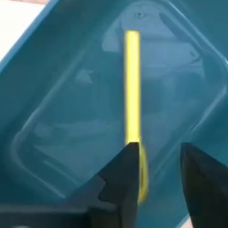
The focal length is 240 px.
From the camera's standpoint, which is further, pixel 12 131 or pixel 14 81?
pixel 12 131

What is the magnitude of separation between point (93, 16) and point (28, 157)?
11.6cm

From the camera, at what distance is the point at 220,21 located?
0.523 feet

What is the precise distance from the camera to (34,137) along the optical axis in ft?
0.637

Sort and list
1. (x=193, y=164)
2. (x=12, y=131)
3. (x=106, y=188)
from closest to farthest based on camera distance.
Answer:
(x=106, y=188)
(x=193, y=164)
(x=12, y=131)

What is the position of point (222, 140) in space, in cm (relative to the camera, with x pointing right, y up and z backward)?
(7.9, -1.9, -16.9)

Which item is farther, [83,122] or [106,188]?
[83,122]

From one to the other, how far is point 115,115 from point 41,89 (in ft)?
0.188

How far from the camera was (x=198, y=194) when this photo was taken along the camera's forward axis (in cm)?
8.4

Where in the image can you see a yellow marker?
[132, 88]

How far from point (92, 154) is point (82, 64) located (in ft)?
0.235

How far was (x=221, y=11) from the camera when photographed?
15.2cm

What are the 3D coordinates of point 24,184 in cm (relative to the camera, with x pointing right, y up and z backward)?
(-6.8, -5.4, -19.5)

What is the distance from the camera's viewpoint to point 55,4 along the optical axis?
101mm

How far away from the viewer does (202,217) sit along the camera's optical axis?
81mm

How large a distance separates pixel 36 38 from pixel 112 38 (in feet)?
0.259

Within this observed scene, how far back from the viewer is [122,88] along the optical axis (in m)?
0.188

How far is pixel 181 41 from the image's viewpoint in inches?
7.13
